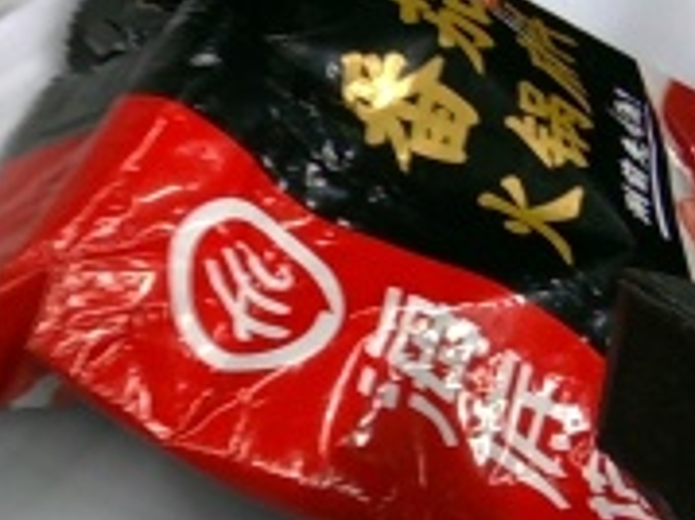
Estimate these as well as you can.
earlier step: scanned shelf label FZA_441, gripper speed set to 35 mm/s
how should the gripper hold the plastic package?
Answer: gently, without puncturing the film
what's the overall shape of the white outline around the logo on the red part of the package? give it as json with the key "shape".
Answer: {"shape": "rounded triangle"}
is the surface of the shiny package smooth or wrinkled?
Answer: it's wrinkled, with creases running across the plastic.
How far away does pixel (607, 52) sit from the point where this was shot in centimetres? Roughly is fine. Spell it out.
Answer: nineteen centimetres
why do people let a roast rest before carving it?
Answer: resting lets the juices settle back into the meat so less runs out when it's cut.
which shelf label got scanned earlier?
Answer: the shelf label scanned earlier was FZA_441.
